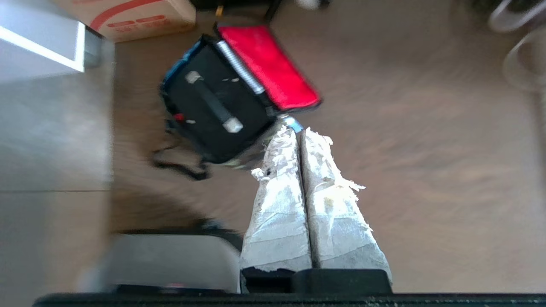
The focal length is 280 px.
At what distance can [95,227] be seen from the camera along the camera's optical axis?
2.835 ft

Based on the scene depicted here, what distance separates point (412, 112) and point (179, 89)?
0.59 metres

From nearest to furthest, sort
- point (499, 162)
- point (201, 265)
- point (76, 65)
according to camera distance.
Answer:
point (201, 265) < point (499, 162) < point (76, 65)

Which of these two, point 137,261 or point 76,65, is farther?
point 76,65

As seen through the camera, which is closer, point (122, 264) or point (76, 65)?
point (122, 264)

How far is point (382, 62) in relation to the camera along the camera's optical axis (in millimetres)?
718

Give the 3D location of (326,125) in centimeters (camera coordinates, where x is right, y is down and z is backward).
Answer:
(14.2, -8.0, -73.6)

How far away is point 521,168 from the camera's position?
626 mm

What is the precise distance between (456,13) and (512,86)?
22.8 centimetres

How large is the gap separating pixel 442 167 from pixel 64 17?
1139mm

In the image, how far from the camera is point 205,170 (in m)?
0.73

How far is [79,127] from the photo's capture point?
92.2 centimetres

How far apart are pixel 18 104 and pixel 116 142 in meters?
0.46

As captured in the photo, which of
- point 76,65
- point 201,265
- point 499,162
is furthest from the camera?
point 76,65

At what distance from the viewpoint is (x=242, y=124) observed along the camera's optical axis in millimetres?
635

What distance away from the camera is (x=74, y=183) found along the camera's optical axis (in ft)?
2.95

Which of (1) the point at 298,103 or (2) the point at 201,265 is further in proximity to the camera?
(1) the point at 298,103

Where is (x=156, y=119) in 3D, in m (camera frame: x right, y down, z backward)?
(-0.366, -0.115, -0.858)

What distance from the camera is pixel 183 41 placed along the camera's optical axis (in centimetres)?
86.6

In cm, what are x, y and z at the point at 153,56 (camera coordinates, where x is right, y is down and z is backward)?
(-38.9, -32.4, -88.6)

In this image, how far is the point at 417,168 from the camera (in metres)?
0.67

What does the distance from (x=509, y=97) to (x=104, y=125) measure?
45.30 inches

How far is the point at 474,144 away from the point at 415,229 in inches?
9.82
